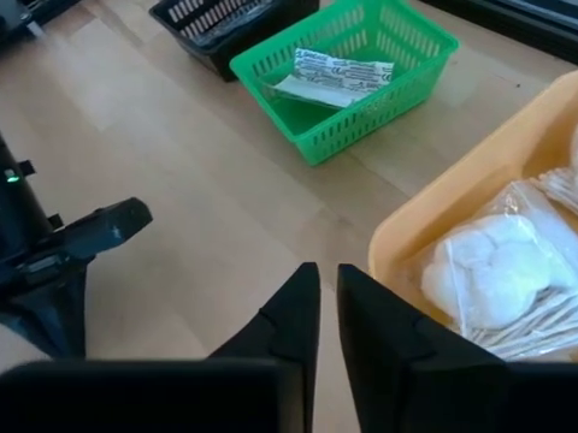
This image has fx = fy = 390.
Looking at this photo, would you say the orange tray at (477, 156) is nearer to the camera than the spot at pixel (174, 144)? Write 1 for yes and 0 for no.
1
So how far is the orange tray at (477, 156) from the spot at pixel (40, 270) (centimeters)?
27.3 centimeters
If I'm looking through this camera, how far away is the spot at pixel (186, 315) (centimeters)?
29.2 centimeters
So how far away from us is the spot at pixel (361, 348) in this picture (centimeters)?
8.2 centimeters
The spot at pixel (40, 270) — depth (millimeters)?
242 millimeters
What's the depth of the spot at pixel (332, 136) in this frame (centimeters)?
30.3 centimeters
